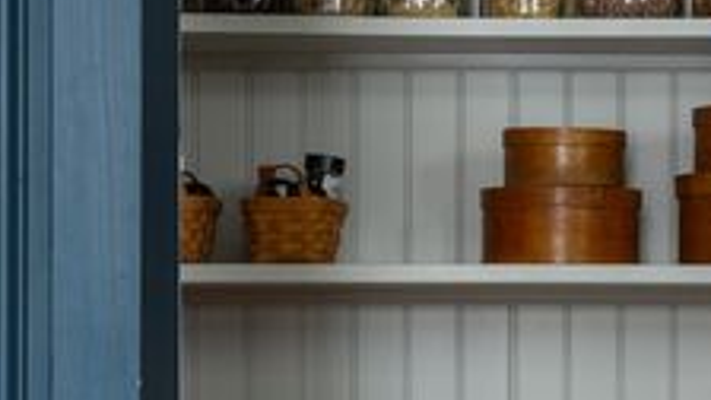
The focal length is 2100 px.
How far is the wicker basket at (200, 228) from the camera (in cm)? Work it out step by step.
Opposite edges: (199, 182), (199, 264)
Physical span ~ 11.4 cm
Span in pixels = 264 - 182 = 82 px
Depth = focal length * physical span / span in pixels = 2100 * 11.4 / 82 = 292.0 cm
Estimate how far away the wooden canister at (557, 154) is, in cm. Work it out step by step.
Opposite edges: (502, 157), (626, 157)
Physical span ~ 17.3 cm
Span in pixels = 626 - 502 = 124 px
Depth = focal length * physical span / span in pixels = 2100 * 17.3 / 124 = 293.0 cm
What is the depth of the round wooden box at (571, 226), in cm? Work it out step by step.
Opposite edges: (481, 226), (640, 226)
Physical span ~ 22.1 cm
Span in pixels = 640 - 481 = 159 px
Depth = focal length * physical span / span in pixels = 2100 * 22.1 / 159 = 291.9 cm
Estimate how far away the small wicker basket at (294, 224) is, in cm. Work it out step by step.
Opposite edges: (243, 227), (345, 227)
Physical span ~ 14.3 cm
Span in pixels = 345 - 243 = 102 px
Depth = focal length * physical span / span in pixels = 2100 * 14.3 / 102 = 294.4 cm
